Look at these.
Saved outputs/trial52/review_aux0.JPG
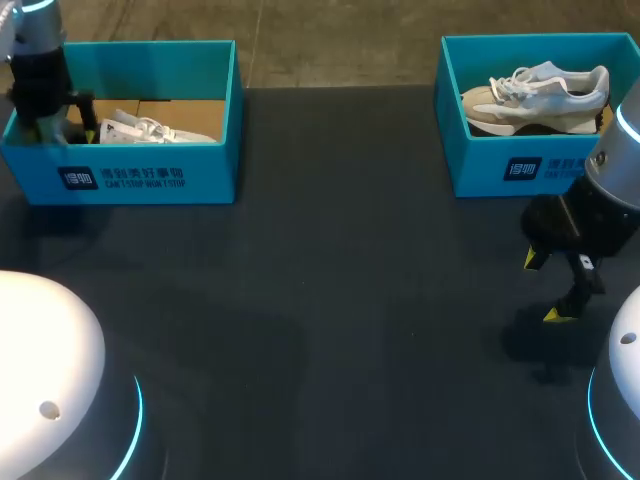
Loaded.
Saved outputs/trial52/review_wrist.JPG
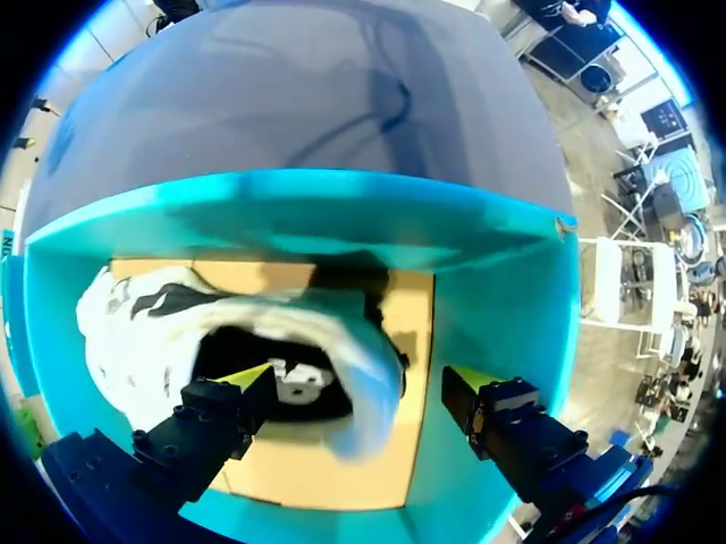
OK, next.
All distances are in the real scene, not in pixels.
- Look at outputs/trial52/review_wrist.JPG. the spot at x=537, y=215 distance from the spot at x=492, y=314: 66 mm
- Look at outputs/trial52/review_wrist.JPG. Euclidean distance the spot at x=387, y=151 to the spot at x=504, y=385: 206 mm
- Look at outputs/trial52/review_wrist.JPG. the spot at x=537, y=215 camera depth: 61 mm
